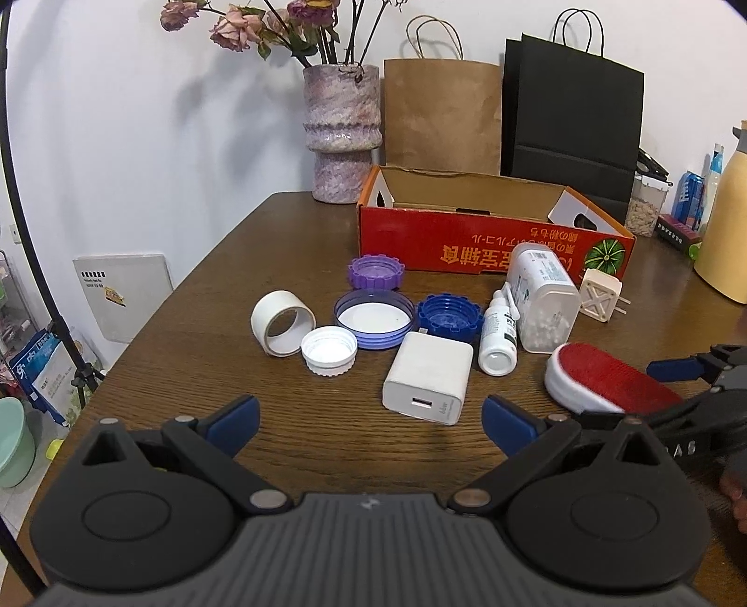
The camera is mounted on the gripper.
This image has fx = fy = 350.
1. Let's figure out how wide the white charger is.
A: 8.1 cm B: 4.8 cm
B
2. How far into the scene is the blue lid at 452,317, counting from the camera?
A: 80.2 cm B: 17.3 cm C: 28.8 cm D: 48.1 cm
C
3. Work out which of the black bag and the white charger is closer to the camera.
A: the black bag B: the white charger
B
